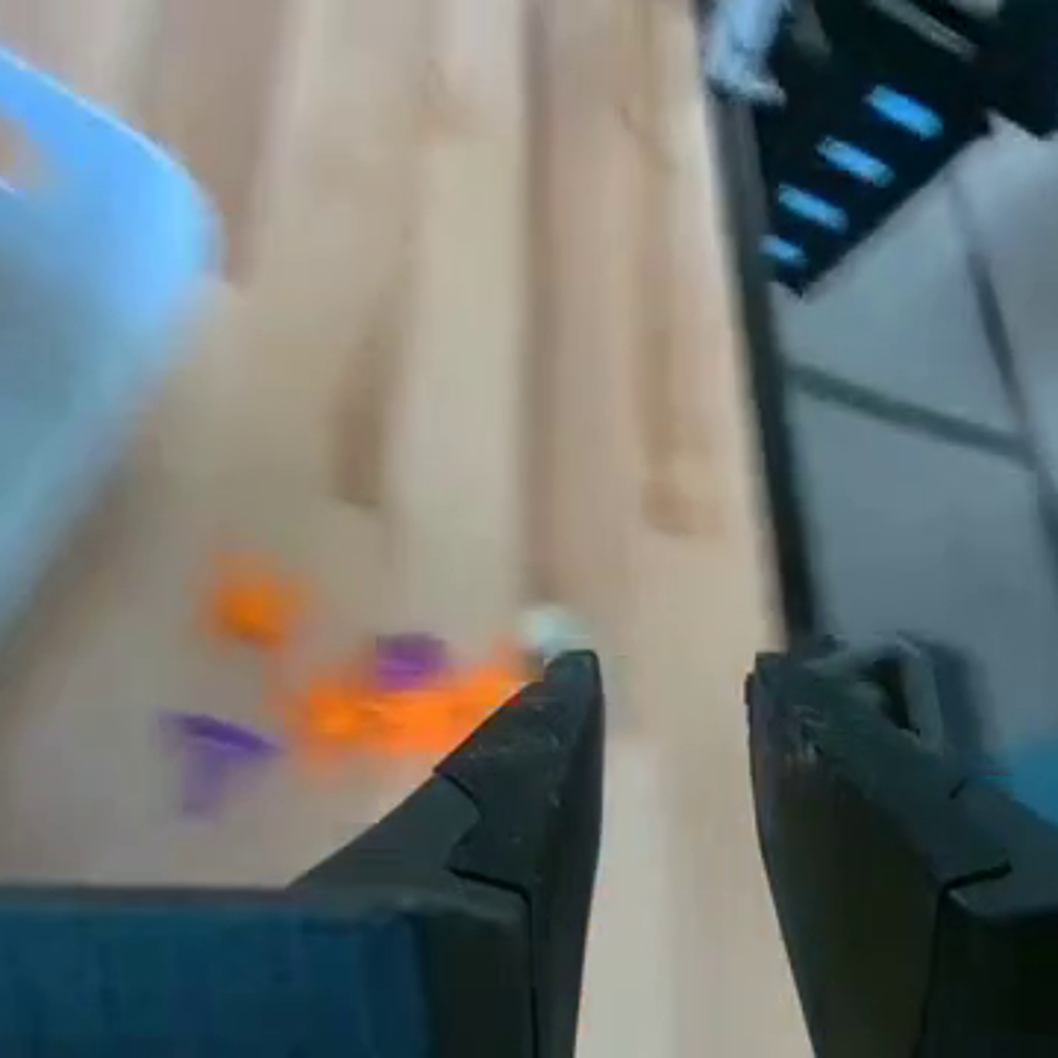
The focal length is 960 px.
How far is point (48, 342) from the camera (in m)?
0.23
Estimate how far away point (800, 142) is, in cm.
59.5
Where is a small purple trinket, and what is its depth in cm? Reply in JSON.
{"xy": [221, 747], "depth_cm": 22.0}
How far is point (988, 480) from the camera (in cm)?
187.4
